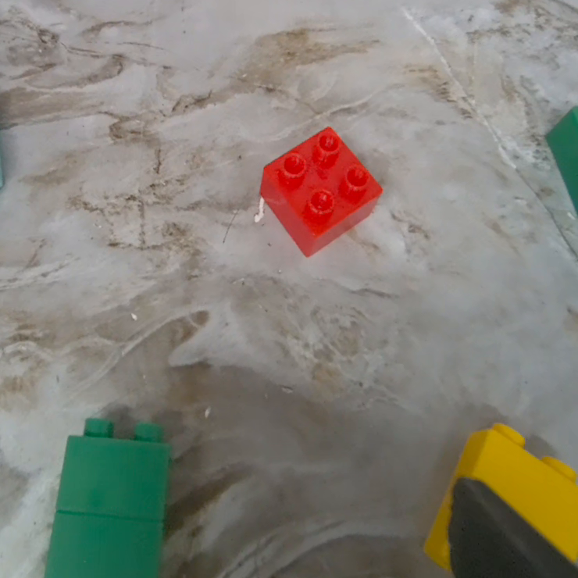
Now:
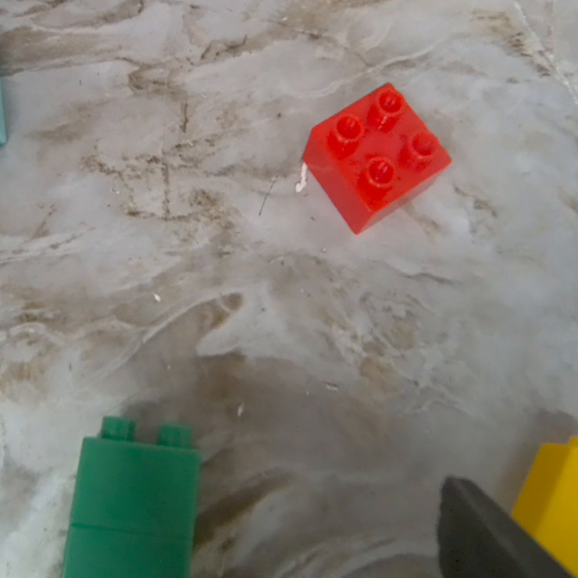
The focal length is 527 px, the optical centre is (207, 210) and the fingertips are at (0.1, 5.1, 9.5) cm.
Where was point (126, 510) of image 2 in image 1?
[104, 498]
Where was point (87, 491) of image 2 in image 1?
[70, 483]
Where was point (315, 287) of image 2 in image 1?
[272, 303]
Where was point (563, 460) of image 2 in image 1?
[483, 442]
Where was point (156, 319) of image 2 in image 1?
[133, 335]
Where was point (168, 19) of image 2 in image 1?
[143, 78]
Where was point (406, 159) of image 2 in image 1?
[343, 190]
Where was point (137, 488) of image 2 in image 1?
[114, 479]
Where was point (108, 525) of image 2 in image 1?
[89, 511]
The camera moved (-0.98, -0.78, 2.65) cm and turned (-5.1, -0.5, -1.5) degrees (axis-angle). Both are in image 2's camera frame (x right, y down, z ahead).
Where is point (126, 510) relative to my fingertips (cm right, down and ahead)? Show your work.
Match in image 1: (104, 498)
Lens distortion: small
Corrected for the turn = (104, 498) rotated by (5.1, 0.5, 1.5) degrees = (106, 437)
Disparity in y = 437 - 510 = -73 px
Pixels from centre = 437 - 210 = 227 px
Depth = (focal length * move down - pixels from centre * move ahead) / disparity = (527 * (-0.78) - 227 * 2.65) / (-73) = (-411.06 - 601.55) / (-73) = -1012.61 / (-73) = 13.9 cm
Right of the camera ≈ -2.1 cm
Down from the camera ≈ 7.4 cm
From the fingertips = (right, down, depth) - fingertips = (-2.1, 7.4, 13.9) - (0.1, 5.1, 9.5) = (-2.2, 2.3, 4.4) cm
Between the fingers? no
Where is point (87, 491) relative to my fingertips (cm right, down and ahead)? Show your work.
Match in image 1: (70, 483)
Lens distortion: small
Corrected for the turn = (70, 483) rotated by (5.1, 0.5, 1.5) degrees = (74, 422)
Disparity in y = 422 - 491 = -69 px
Pixels from centre = 422 - 210 = 212 px
Depth = (focal length * move down - pixels from centre * move ahead) / disparity = (527 * (-0.78) - 212 * 2.65) / (-69) = (-411.06 - 561.8) / (-69) = -972.86 / (-69) = 14.1 cm
Right of the camera ≈ -3.2 cm
Down from the camera ≈ 7.0 cm
From the fingertips = (right, down, depth) - fingertips = (-3.2, 7.0, 14.1) - (0.1, 5.1, 9.5) = (-3.3, 1.9, 4.6) cm
Between the fingers? no
